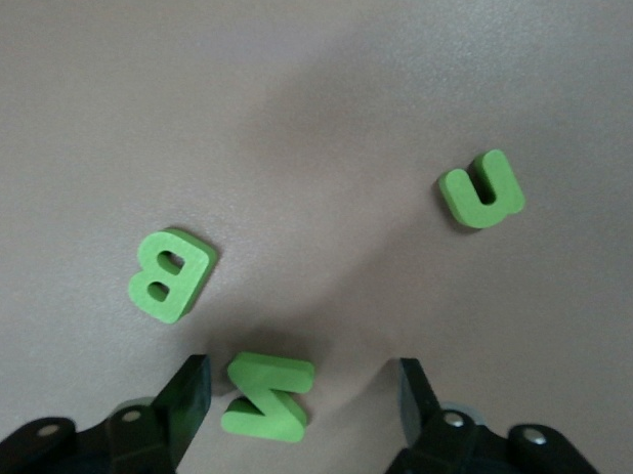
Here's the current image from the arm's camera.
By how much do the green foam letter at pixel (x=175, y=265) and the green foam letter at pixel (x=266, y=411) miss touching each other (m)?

0.025 m.

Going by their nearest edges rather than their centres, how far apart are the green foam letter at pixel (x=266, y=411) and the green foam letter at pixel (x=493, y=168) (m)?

0.075 m.

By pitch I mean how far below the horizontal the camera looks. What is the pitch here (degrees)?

83 degrees.

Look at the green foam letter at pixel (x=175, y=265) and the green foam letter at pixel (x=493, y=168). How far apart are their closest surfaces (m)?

0.083 m.

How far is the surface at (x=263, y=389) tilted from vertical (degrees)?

89 degrees.

